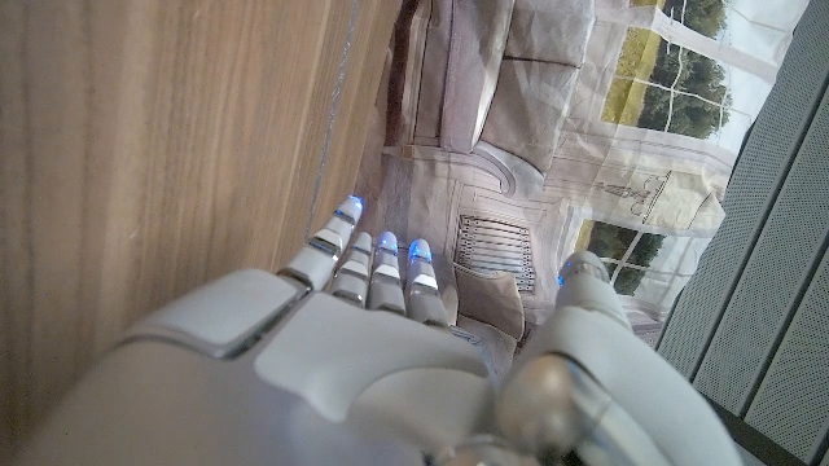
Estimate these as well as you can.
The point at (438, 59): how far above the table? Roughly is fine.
It's 0.10 m up.
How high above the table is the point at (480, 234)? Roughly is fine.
It's 0.28 m up.
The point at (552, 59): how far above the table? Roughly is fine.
It's 0.31 m up.
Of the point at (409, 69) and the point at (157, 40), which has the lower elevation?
It's the point at (157, 40).
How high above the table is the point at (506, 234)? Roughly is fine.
It's 0.34 m up.
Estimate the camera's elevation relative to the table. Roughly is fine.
It's 0.12 m up.
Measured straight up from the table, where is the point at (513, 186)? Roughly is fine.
Its height is 0.33 m.
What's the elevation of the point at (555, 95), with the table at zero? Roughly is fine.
It's 0.34 m up.
